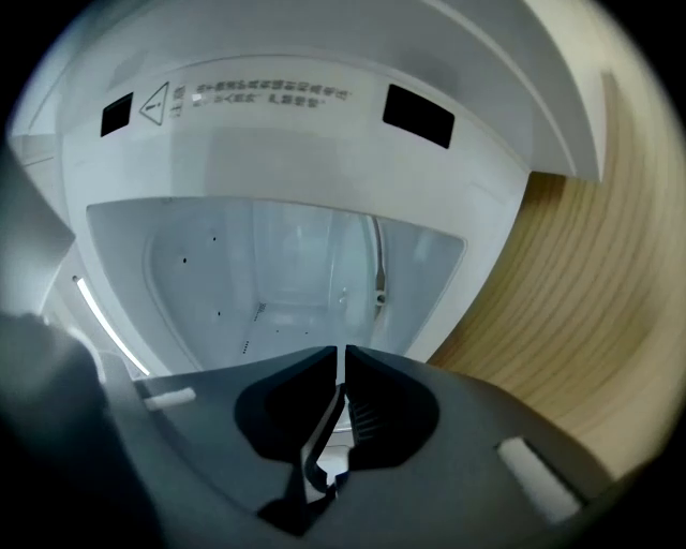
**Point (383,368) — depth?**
About 7.2cm.

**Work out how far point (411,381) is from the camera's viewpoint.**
About 6.0cm.

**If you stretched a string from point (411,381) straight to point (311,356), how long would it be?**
About 5.4cm.

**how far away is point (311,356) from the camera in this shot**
About 8.5cm.

